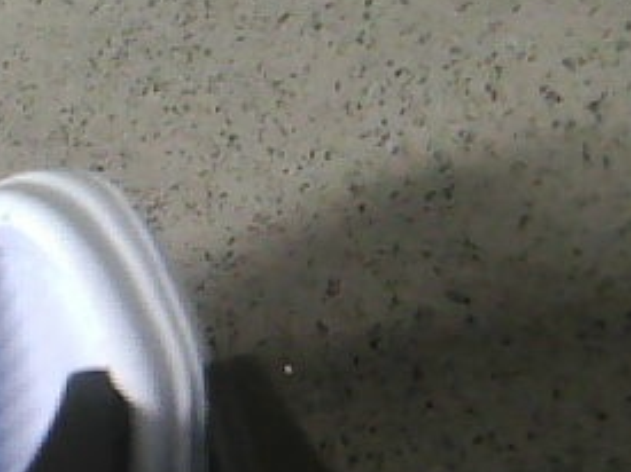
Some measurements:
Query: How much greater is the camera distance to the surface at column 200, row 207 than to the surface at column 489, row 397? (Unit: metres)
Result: 0.064 m
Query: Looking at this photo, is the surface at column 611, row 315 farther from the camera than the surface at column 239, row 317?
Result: no
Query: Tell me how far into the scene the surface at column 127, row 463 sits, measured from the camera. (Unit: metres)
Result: 0.093 m
